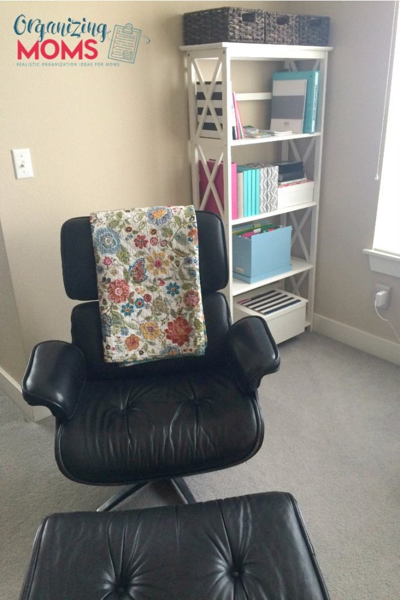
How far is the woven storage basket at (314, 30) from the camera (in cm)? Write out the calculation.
Endpoints: (298, 30), (330, 30)
True span ≈ 14.9 cm
Apparent span = 330 - 298 = 32 px
Focal length ≈ 470 px
Distance from the camera = focal length · true span / apparent span = 470 · 14.9 / 32 = 218.8 cm
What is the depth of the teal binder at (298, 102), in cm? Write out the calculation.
Endpoints: (294, 71), (294, 133)
True span ≈ 31.1 cm
Apparent span = 133 - 71 = 62 px
Distance from the camera = focal length · true span / apparent span = 470 · 31.1 / 62 = 235.8 cm
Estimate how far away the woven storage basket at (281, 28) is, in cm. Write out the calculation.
Endpoints: (264, 28), (299, 29)
True span ≈ 15.5 cm
Apparent span = √((299 - 264)² + (29 - 28)²) = 35 px
Distance from the camera = focal length · true span / apparent span = 470 · 15.5 / 35 = 208.1 cm
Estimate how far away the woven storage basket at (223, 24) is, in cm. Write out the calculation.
Endpoints: (182, 27), (264, 24)
True span ≈ 34.9 cm
Apparent span = √((264 - 182)² + (27 - 24)²) = 82 px
Distance from the camera = focal length · true span / apparent span = 470 · 34.9 / 82 = 200.0 cm
